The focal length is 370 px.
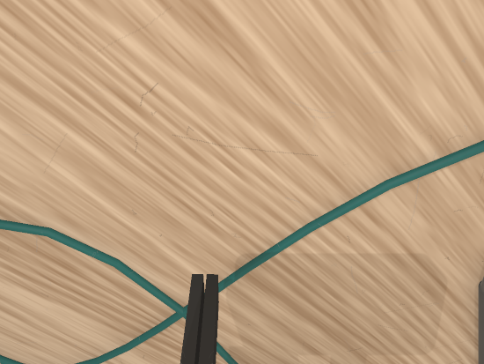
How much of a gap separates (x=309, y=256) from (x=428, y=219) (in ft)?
0.17

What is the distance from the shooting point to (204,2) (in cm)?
10.6

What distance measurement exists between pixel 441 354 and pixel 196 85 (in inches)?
7.69

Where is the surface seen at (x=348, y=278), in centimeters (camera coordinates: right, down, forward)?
(4.8, 4.4, 17.1)

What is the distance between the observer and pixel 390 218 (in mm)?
152

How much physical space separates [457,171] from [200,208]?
0.10m

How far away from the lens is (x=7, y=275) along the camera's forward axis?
16.5 centimetres

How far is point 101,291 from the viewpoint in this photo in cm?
17.3

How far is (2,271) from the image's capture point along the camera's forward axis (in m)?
0.16

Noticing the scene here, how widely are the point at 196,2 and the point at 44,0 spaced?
0.142 ft

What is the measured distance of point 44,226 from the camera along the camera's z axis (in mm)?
149

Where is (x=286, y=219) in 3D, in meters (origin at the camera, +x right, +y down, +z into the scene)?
(0.018, 0.015, 0.151)

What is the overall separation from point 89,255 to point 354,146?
0.12 m

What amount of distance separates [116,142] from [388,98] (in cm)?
9.4

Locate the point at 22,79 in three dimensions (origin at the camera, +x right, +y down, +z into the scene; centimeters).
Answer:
(-7.0, -3.3, 11.6)

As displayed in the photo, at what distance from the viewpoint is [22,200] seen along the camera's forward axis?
0.14 meters

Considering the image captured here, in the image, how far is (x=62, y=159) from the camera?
13.3cm

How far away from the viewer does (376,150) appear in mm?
135
